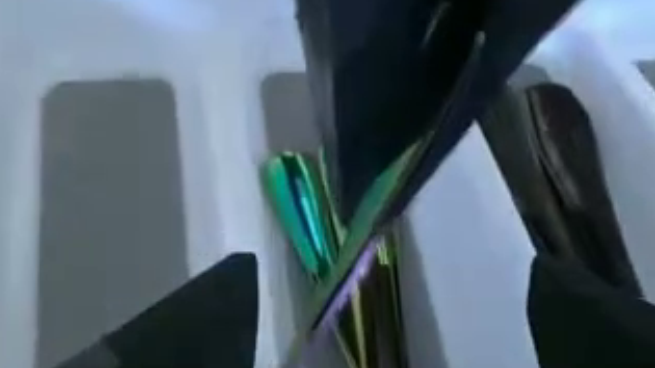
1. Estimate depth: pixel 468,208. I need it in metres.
0.181 metres
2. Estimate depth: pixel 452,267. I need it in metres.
0.180 metres
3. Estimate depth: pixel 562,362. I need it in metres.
0.094 metres
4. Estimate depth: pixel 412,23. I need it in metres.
0.102 metres
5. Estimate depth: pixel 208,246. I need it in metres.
0.178 metres
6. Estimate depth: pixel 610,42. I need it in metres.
0.223 metres
